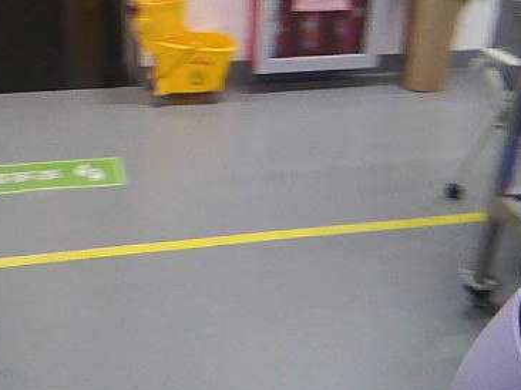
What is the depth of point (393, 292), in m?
2.208
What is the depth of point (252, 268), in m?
2.331
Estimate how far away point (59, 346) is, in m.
2.000
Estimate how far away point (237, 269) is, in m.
2.350
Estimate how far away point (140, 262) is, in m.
2.352
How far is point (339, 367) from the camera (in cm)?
189.5
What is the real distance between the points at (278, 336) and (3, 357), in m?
0.777
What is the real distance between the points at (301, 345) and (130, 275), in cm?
60.0
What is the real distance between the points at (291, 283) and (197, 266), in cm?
30.6
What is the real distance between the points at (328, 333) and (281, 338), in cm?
16.1
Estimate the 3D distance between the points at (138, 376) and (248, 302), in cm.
43.4
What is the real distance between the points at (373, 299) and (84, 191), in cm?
122.9
